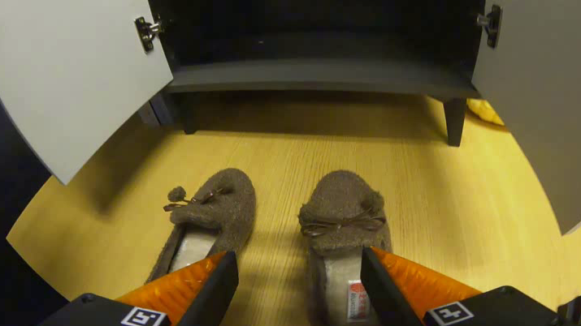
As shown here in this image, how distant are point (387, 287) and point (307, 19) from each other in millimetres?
598

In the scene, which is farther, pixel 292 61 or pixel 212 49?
pixel 212 49

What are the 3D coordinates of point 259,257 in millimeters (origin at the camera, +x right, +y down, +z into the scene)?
(-35, 125, 282)

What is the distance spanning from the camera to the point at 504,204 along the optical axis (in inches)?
10.98

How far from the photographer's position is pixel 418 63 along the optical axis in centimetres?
33.3

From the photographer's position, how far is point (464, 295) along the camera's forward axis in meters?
0.078

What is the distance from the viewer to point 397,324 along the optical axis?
0.261ft

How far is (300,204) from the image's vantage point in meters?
0.331

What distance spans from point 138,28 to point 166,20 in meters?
0.075

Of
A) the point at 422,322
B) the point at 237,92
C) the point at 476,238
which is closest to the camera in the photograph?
the point at 422,322

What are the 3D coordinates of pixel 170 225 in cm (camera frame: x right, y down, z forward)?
(-16.3, 10.0, 32.0)

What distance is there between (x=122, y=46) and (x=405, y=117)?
0.475 meters

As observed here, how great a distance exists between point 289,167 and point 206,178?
12.7 centimetres

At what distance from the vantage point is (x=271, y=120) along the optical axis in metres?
0.469

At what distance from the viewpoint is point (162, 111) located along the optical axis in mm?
472

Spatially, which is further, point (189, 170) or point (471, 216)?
point (189, 170)

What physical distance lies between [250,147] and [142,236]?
0.234 metres

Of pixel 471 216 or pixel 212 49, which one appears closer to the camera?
pixel 471 216

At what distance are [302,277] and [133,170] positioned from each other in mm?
349

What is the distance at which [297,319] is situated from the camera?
0.736 ft

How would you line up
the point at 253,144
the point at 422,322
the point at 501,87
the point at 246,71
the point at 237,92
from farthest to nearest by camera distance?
the point at 237,92 → the point at 253,144 → the point at 246,71 → the point at 501,87 → the point at 422,322

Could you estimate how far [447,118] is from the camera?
1.203 ft

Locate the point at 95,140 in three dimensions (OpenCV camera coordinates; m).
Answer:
(-0.228, -0.024, 0.242)
